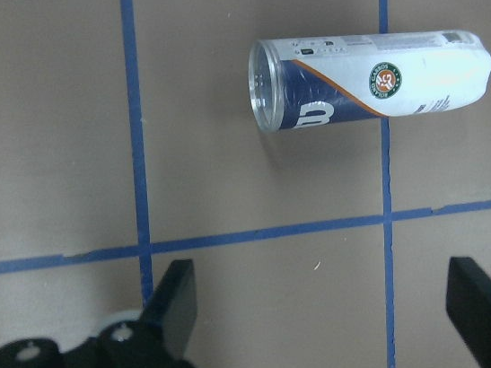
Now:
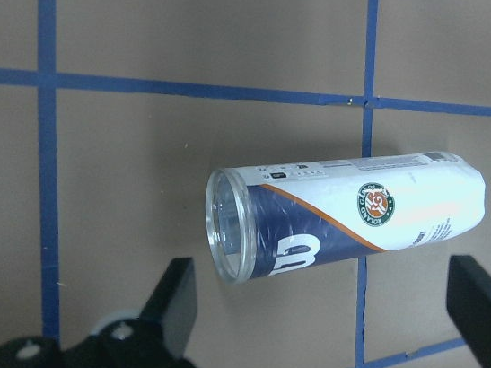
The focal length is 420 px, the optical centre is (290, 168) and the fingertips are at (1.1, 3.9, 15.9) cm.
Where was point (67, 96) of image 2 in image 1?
out of view
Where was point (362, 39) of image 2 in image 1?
out of view
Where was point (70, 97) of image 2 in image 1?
out of view
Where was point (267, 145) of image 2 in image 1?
[297, 19]
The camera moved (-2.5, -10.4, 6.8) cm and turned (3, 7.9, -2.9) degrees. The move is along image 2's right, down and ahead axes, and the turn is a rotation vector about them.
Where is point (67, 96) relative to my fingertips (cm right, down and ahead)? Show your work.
Match in image 1: out of view, so can't triangulate
Estimated depth ≈ 26.7 cm
Right of the camera = (x - centre x) × depth / focal length = (67 - 290) × 26.7 / 420 = -14.2 cm
Down from the camera = (y - centre y) × depth / focal length = (96 - 168) × 26.7 / 420 = -4.6 cm
From the fingertips = (right, down, depth) - fingertips = (-14.2, -4.6, 26.7) - (1.1, 3.9, 15.9) = (-15.3, -8.5, 10.8) cm
Would closing now pinch that exact spot? no
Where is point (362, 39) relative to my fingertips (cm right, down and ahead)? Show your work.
Match in image 1: out of view, so can't triangulate
Estimated depth ≈ 36.4 cm
Right of the camera = (x - centre x) × depth / focal length = (362 - 290) × 36.4 / 420 = 6.2 cm
Down from the camera = (y - centre y) × depth / focal length = (39 - 168) × 36.4 / 420 = -11.2 cm
From the fingertips = (right, down, depth) - fingertips = (6.2, -11.2, 36.4) - (1.1, 3.9, 15.9) = (5.1, -15.1, 20.5) cm
Would closing now pinch that exact spot? no
